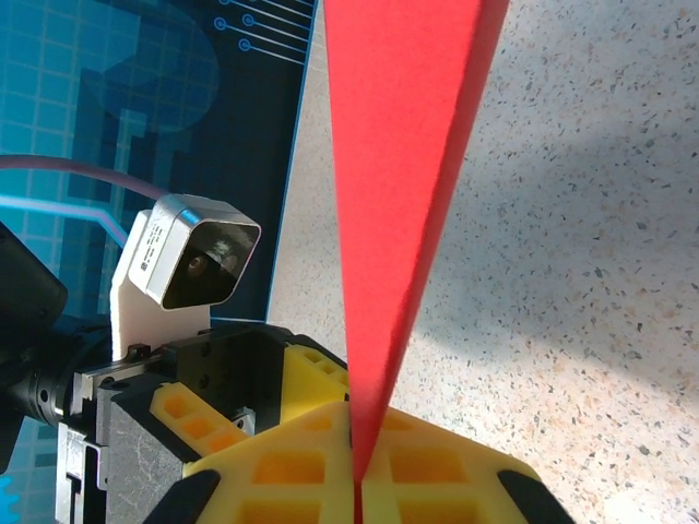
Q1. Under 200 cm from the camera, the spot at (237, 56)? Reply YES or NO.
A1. YES

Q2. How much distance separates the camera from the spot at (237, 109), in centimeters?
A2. Approximately 64.8 cm

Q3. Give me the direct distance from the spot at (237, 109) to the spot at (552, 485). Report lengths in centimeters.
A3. Approximately 62.4 cm

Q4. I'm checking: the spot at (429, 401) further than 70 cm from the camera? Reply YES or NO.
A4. NO

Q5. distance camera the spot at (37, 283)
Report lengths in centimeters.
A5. Approximately 19.9 cm

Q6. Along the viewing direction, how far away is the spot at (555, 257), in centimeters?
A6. Approximately 21.5 cm

